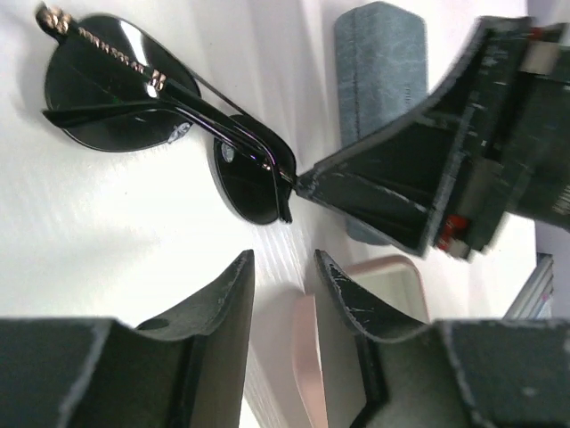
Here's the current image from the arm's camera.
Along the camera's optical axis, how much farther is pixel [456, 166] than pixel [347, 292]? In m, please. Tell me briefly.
Close to 0.05 m.

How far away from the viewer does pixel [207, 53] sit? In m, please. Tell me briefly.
The depth is 0.18 m.

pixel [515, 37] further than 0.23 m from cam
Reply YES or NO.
NO

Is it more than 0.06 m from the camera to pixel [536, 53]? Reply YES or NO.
YES

